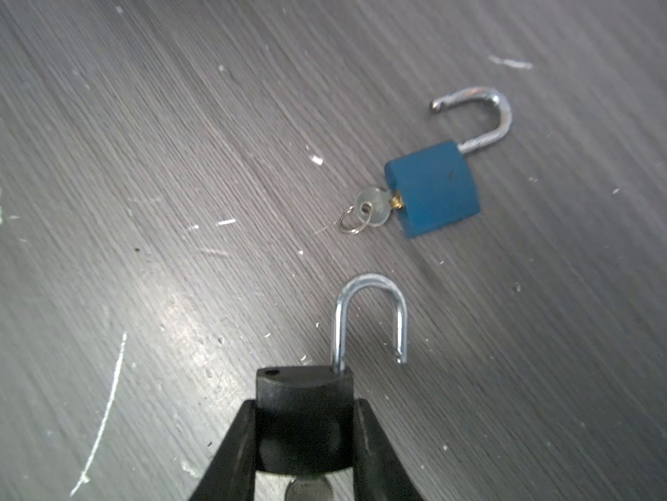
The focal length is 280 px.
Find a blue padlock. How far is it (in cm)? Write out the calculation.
Pixel: (432, 193)
Opposite edges: (411, 154), (479, 209)
Apparent size = √((479 − 411)² + (209 − 154)²) = 87 px
True size ≈ 4.1 cm
Depth = focal length × true size / apparent size = 280 × 4.1 / 87 = 13.2 cm
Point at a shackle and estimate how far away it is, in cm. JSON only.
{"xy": [443, 103], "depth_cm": 14.8}
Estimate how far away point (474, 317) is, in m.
0.143
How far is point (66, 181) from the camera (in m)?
0.154
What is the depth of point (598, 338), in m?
0.141
